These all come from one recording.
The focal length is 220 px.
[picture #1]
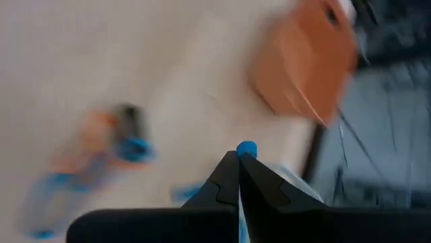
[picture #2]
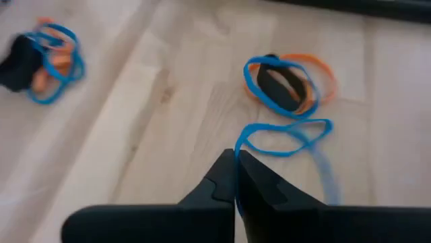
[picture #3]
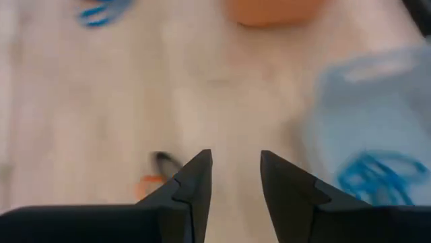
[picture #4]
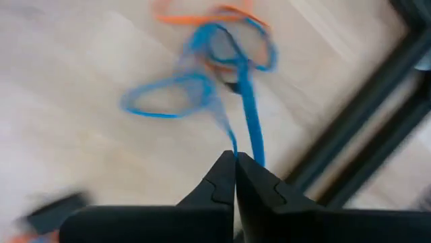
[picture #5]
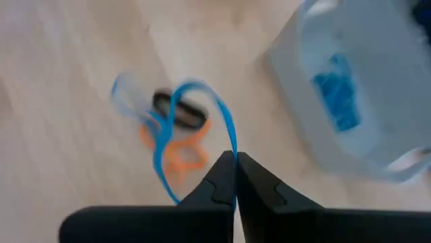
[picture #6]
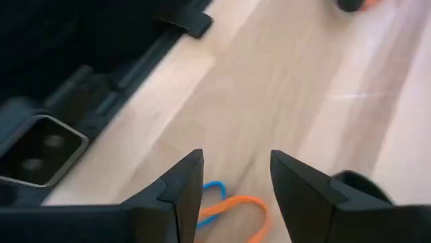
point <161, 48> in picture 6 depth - 7.9 inches.
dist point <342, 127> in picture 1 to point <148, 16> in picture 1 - 110.0 inches.
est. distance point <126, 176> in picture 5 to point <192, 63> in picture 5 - 5.4 inches.
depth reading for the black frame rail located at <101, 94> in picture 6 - 6.9 inches.
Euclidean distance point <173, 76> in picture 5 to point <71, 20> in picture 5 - 4.6 inches.
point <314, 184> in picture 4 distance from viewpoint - 9.1 inches.
